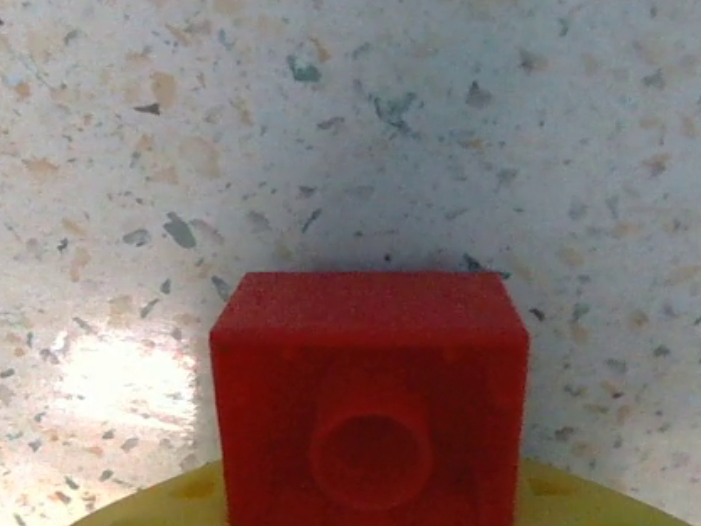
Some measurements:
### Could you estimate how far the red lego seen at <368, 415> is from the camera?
approx. 6.4cm

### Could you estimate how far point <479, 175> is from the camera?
approx. 8.2cm

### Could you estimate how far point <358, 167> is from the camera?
approx. 8.3cm

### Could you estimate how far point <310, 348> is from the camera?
approx. 6.6cm

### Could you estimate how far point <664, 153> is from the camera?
approx. 7.9cm

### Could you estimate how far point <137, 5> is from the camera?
approx. 7.8cm

